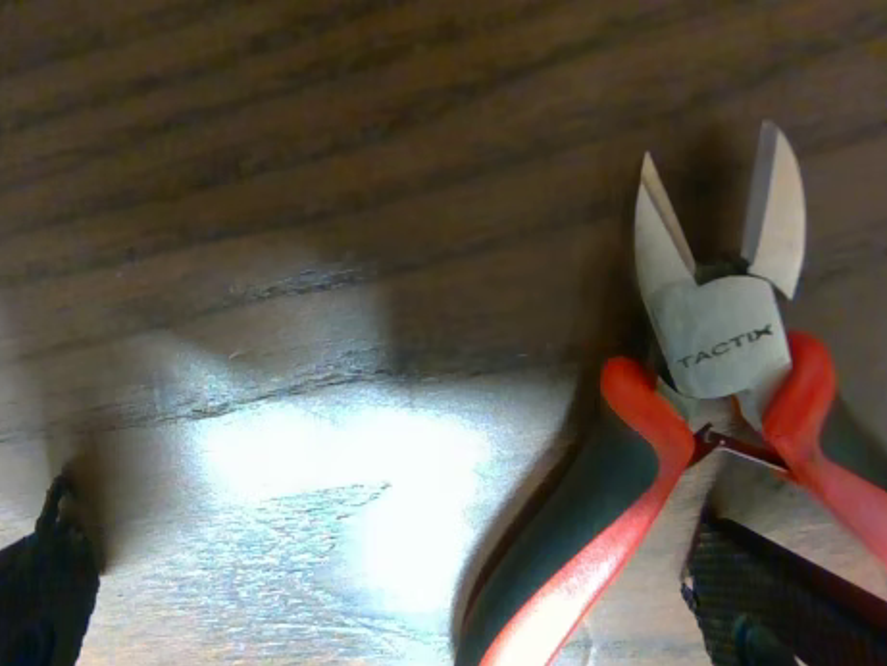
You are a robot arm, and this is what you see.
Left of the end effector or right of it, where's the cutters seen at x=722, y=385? right
